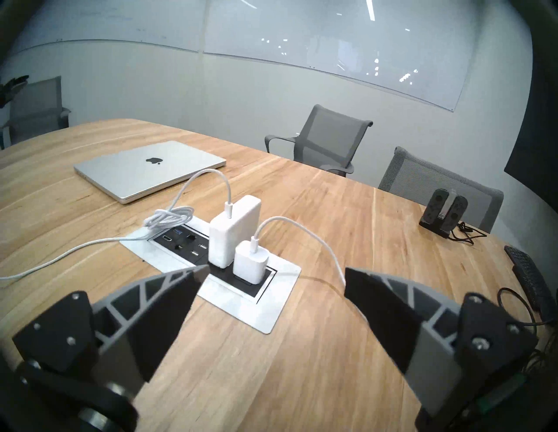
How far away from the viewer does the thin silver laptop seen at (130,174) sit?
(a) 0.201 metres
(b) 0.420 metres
(b)
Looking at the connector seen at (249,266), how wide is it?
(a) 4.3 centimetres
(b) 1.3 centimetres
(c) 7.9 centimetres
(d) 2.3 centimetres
(a)
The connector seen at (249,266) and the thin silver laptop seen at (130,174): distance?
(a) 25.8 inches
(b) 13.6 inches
(b)
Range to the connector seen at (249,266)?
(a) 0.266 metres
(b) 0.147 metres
(a)
